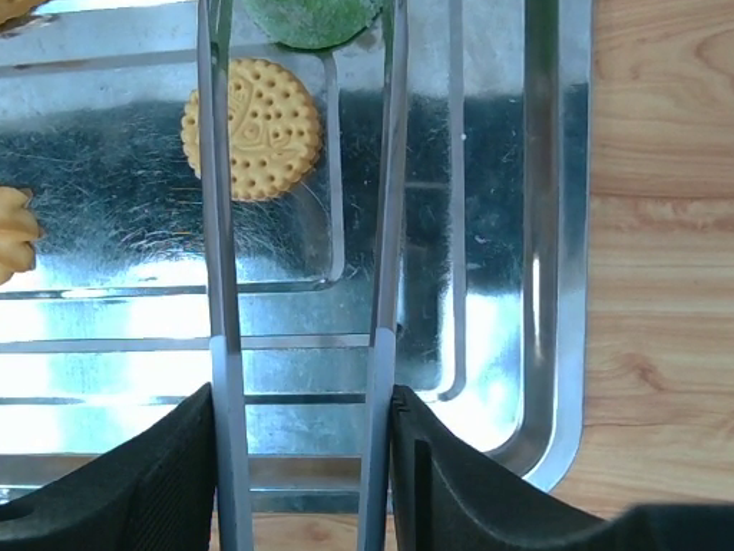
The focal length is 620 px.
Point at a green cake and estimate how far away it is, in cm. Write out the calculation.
Location: (310, 13)
Edge pixels: (248, 14), (377, 14)
Span in the image = 377 - 248 = 129 px
Actual span ≈ 4.6 cm
Distance from the camera = focal length · actual span / span in the image = 620 · 4.6 / 129 = 22.1 cm
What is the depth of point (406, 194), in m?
0.225
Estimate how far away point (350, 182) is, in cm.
22.7
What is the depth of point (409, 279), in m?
0.230
